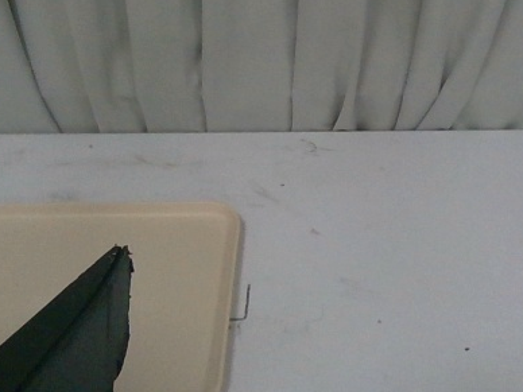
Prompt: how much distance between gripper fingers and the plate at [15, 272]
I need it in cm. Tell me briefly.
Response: I'd put it at 43.1 cm.

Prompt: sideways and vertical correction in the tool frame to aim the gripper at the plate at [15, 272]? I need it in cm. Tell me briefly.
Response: Go 23.6 cm to the left and 25.9 cm down.

